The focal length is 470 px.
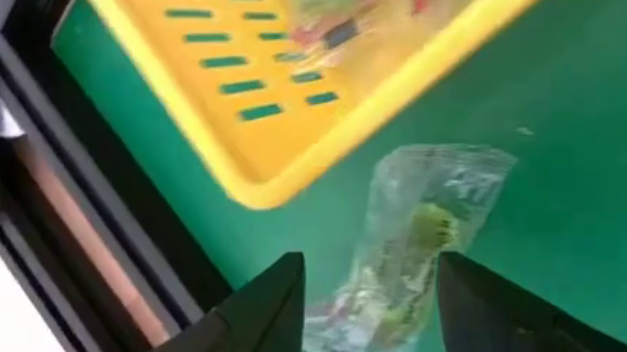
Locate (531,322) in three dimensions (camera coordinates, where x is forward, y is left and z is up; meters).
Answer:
(0.071, -0.034, -0.023)

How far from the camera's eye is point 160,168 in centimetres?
17.9

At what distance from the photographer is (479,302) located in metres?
0.086

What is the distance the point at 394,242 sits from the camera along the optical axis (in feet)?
0.415

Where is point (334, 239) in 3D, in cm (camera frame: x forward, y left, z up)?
(15.1, -0.7, -2.1)

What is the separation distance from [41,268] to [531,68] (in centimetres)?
19.5

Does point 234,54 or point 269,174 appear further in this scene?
point 234,54

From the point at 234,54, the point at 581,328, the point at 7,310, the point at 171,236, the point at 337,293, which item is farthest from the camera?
the point at 7,310

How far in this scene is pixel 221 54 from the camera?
11.1 cm

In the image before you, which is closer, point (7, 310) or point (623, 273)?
point (623, 273)

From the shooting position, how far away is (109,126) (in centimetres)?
18.6

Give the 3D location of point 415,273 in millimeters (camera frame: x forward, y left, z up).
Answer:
(124, -27, -26)

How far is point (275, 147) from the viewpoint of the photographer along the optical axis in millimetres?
101

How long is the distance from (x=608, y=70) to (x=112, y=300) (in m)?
0.192

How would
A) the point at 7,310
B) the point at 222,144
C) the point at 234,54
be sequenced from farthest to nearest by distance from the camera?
the point at 7,310, the point at 234,54, the point at 222,144

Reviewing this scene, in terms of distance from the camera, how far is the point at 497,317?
0.080m

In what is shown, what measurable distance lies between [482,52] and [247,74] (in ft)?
0.201

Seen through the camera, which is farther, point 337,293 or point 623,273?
point 337,293

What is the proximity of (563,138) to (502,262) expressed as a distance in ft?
0.121

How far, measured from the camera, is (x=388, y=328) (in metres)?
0.127

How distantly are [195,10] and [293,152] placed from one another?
44 millimetres

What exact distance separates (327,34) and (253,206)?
0.064 metres

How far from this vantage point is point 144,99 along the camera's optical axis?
0.583 feet
